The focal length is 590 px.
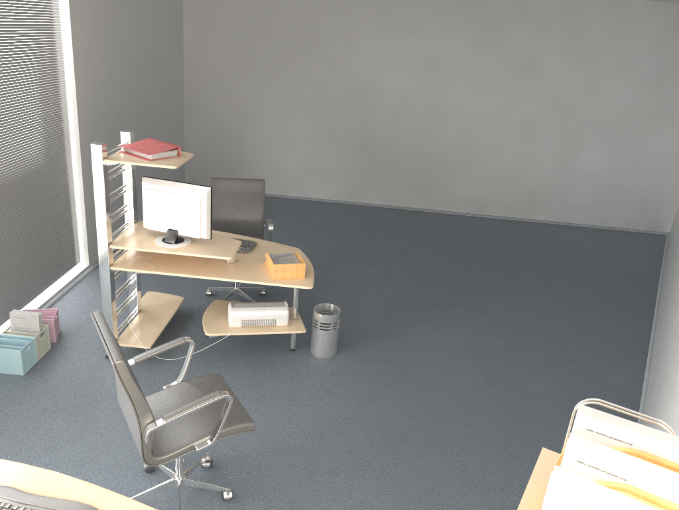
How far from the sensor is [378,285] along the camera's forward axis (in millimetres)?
5905

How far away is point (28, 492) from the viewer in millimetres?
2134

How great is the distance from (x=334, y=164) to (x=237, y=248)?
4.43 m

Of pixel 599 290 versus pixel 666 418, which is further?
pixel 599 290

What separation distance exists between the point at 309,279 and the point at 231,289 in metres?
1.44

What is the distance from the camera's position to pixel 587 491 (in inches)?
40.9

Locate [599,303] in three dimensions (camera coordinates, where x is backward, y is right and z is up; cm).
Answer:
(-595, 263, -49)

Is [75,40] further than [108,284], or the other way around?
[75,40]

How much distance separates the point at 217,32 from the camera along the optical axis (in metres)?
7.76

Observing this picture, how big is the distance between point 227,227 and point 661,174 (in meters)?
6.22

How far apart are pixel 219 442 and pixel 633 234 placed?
6.91m

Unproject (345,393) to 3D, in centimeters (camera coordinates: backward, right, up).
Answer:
(-413, 4, -97)

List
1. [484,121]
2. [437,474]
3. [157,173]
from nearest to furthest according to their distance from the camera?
[437,474] < [157,173] < [484,121]

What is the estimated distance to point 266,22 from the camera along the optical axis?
7679mm

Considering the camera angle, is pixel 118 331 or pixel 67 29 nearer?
pixel 118 331

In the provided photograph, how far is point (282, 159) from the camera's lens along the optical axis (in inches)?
328

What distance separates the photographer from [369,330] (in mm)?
5015

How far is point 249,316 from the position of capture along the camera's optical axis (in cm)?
426

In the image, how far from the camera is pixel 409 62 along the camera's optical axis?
306 inches

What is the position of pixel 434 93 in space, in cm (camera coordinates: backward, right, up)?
(-789, 128, 216)

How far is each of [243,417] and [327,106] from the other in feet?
19.2

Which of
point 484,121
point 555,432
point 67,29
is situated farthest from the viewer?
point 484,121

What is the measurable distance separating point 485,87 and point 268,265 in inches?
195
